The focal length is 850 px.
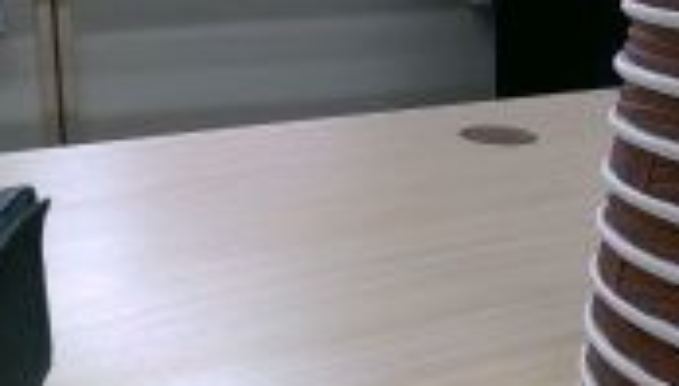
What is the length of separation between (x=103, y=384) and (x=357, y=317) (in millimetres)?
91

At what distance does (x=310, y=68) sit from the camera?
5.211ft

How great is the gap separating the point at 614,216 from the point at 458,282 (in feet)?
0.397

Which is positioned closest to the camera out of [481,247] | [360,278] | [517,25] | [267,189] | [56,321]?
[56,321]

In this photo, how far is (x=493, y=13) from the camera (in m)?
1.666

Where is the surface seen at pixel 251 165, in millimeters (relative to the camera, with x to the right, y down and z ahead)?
(-49, -15, 462)

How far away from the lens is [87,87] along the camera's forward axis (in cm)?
142.6

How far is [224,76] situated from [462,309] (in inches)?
49.86

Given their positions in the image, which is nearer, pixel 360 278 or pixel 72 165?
pixel 360 278

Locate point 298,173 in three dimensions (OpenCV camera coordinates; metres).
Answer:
(-0.023, -0.011, 0.455)

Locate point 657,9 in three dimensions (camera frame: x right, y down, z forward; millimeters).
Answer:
(69, -40, 189)

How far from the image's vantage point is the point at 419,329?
29.1 centimetres

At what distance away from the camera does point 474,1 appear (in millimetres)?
1696

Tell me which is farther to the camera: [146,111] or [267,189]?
[146,111]

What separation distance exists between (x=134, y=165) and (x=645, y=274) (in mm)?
311

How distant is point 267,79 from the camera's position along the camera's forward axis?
155.8 cm

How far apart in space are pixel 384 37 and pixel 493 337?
1.390m

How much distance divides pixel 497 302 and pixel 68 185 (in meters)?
0.228

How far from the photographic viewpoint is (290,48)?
1558 millimetres

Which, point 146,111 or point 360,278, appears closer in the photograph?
point 360,278

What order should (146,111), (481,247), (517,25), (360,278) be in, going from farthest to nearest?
(517,25)
(146,111)
(481,247)
(360,278)

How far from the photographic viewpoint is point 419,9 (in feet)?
5.411

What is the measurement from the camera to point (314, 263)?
343mm
